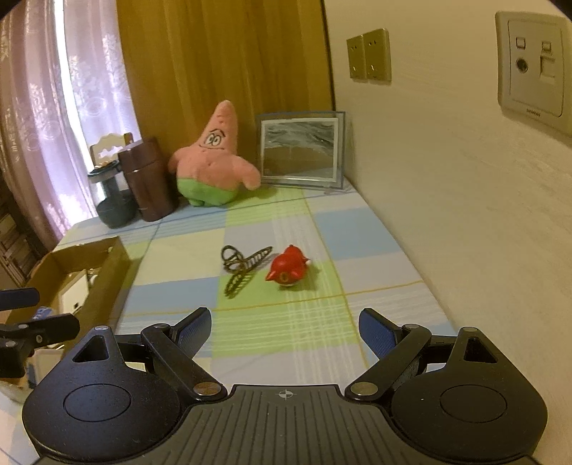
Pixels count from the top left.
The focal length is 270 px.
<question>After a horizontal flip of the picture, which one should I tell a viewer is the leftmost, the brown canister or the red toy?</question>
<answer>the red toy</answer>
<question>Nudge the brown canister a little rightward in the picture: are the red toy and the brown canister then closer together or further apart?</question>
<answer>closer together</answer>
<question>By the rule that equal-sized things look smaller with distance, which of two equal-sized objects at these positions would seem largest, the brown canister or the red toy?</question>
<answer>the red toy</answer>
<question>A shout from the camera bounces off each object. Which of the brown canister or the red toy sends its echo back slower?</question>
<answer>the brown canister</answer>
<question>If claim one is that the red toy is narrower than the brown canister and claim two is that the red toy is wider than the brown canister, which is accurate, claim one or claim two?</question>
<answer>claim one</answer>
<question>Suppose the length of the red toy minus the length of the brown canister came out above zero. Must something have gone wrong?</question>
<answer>yes</answer>
